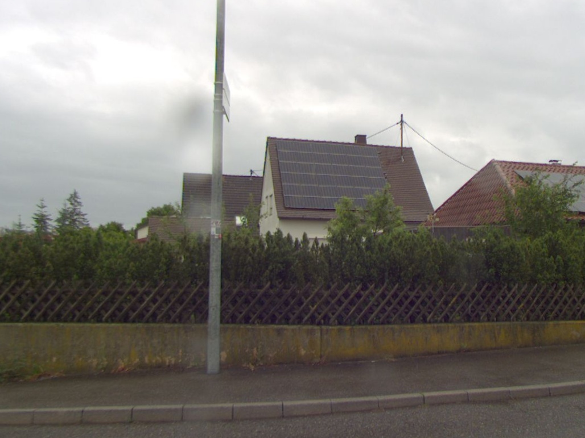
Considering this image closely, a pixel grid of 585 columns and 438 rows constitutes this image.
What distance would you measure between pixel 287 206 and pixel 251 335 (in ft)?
74.9

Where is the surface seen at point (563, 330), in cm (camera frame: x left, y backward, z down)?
(-431, -867, 171)

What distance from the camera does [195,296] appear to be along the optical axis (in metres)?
8.10

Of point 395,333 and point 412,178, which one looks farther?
point 412,178

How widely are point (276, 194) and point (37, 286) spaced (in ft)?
76.4

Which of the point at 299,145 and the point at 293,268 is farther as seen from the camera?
the point at 299,145

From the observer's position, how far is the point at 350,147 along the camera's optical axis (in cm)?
3459

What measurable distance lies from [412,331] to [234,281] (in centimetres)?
268

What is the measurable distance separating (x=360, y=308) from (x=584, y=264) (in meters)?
4.26

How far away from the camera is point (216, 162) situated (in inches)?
294

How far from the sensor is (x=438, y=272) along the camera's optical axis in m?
8.77

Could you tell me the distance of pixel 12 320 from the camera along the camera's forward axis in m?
8.13

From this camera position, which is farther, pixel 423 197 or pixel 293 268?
pixel 423 197

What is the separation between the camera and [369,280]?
8.20 m

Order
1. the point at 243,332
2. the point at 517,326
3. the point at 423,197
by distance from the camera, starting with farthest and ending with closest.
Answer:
1. the point at 423,197
2. the point at 517,326
3. the point at 243,332

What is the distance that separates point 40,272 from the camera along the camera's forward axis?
26.9ft

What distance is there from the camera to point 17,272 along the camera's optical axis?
8139 mm

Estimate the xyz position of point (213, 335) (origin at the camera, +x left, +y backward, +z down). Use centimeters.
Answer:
(101, -725, 144)

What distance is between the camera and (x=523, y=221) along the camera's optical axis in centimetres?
1399

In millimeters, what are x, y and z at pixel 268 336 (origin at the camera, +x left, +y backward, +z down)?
(318, -7703, 1553)

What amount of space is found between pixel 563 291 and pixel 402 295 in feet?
9.35

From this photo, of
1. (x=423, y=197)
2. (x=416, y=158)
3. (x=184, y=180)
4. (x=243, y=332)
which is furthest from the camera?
(x=184, y=180)

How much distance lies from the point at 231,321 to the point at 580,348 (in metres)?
5.24
